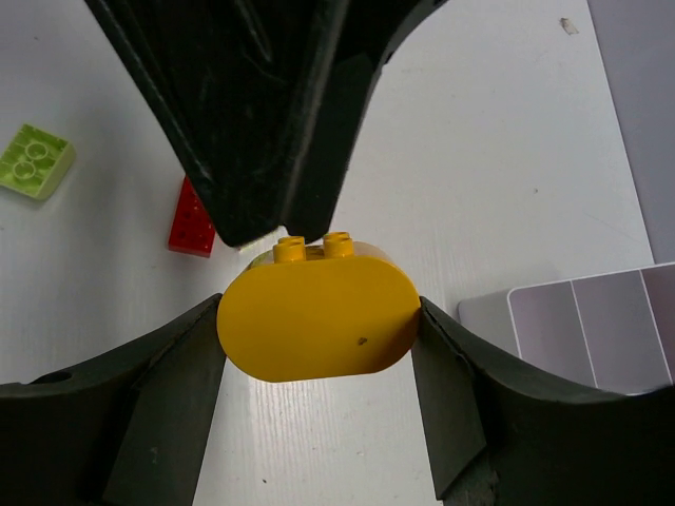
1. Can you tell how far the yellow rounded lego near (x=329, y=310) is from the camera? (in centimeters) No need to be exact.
13 centimeters
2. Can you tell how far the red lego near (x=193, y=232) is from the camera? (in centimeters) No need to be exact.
31 centimeters
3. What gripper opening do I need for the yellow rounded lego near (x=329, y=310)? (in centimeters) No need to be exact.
4 centimeters
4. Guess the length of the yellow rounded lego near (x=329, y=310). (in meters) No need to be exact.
0.06 meters
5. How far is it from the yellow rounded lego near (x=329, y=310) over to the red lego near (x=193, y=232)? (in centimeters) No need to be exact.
21 centimeters
